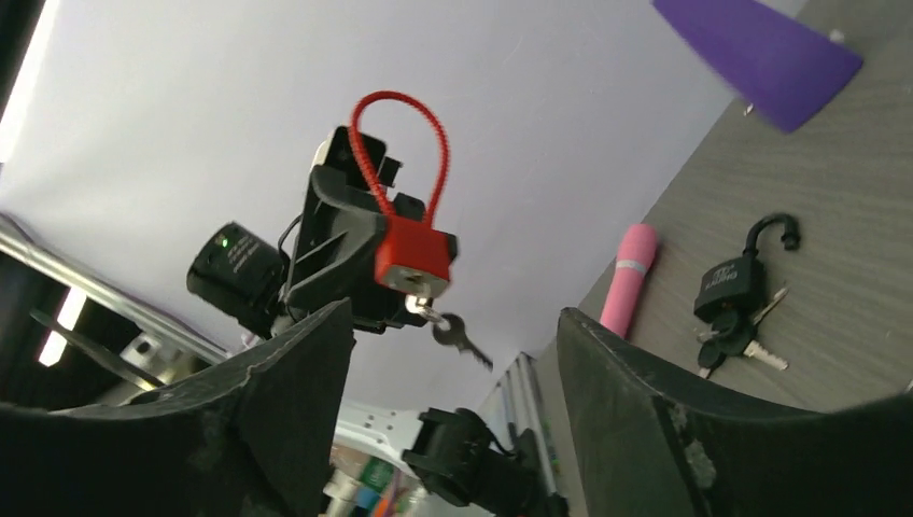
Using the camera axes x right, y down, z forward, what are the x, y, z coordinates of the padlock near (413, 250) in centimeters?
Answer:
-2.1, -0.5, 21.7
Give three numbers, x, y, z, in centimeters: the position of the thin silver key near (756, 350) relative to the camera, with axes x right, y down, z forward.
Answer:
23.4, 7.1, 36.3
